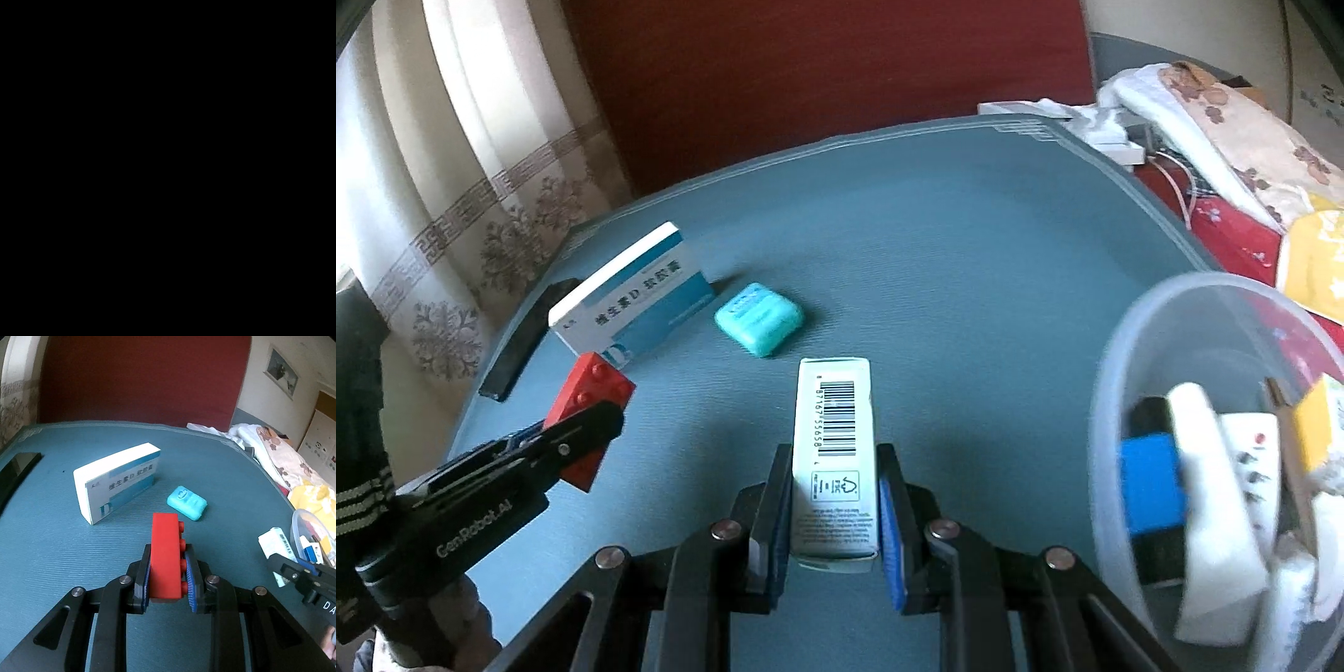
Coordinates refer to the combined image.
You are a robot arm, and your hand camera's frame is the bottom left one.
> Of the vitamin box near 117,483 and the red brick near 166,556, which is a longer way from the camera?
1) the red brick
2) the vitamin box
2)
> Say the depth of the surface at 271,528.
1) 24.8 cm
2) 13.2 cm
1)
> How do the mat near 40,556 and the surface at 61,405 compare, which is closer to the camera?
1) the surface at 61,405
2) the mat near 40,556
2)
